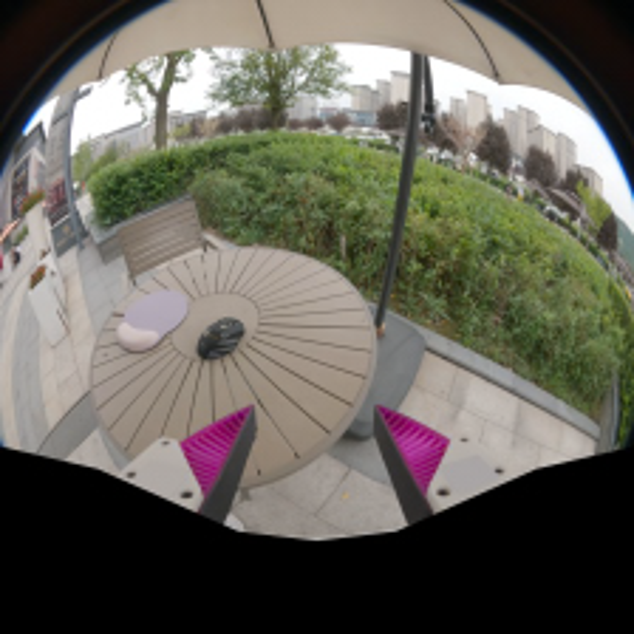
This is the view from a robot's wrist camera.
As seen in the photo, which lies farther from the camera: the spot at pixel (508, 445) or the dark mouse? Answer "skip" if you can't see it. -> The spot at pixel (508, 445).
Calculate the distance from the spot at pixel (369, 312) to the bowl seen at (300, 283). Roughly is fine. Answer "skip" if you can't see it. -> skip
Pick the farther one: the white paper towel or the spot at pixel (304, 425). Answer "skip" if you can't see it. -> skip
Can you tell me whether the spot at pixel (355, 329) or the spot at pixel (423, 372) is closer to the camera? -> The spot at pixel (355, 329).
Give the pixel coordinates of the round slatted wooden table. Answer "skip" if you can't see it. -> (284, 383)
How far is it from the spot at pixel (142, 400) over to the spot at pixel (117, 275)? Roughly is fine. -> 254 centimeters.
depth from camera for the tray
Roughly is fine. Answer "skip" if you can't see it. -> skip
please estimate depth for the chair seen at (162, 233)
Roughly is fine. Answer "skip" if you can't see it. -> 110 centimeters.
